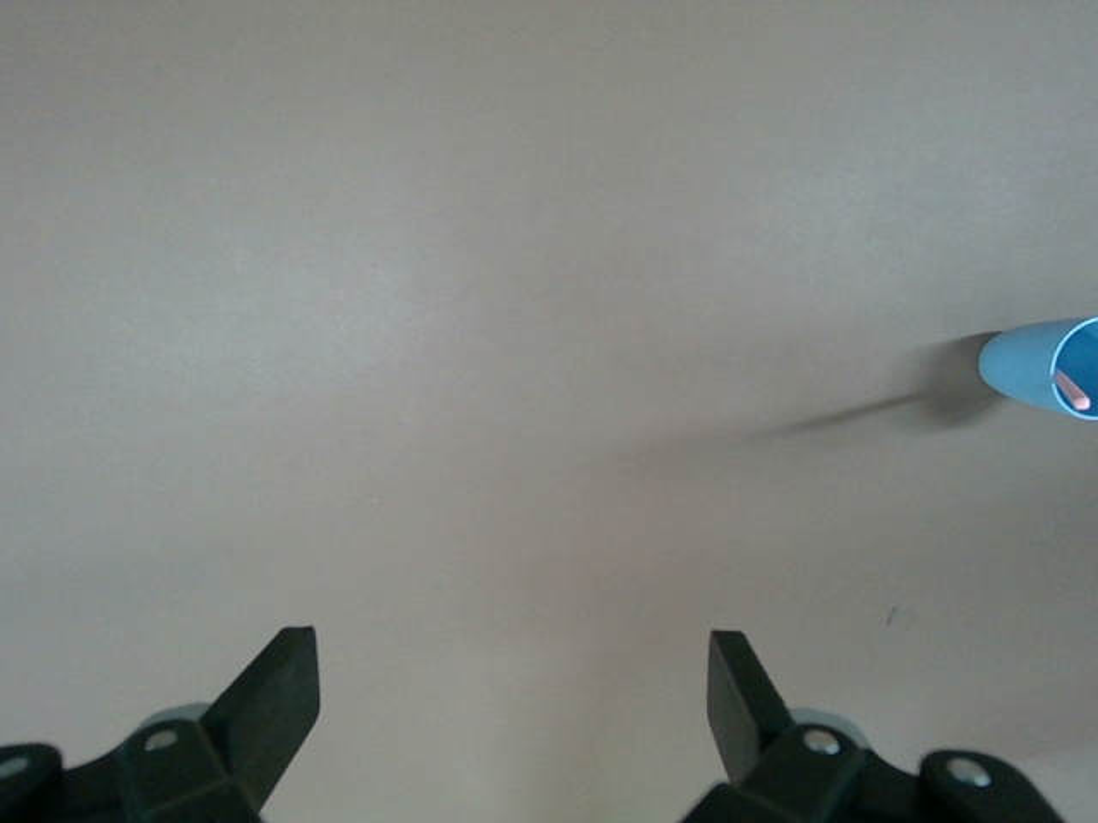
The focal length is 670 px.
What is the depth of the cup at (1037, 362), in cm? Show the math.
True size ≈ 6.6 cm
Endpoints: (1037, 324), (1037, 407)
Size in pixels = 407 - 324 = 83 px
Distance from the camera = focal length * true size / size in pixels = 670 * 6.6 / 83 = 53.3 cm
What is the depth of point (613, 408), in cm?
59.5
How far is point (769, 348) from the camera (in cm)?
58.9
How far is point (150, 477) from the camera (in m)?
0.60
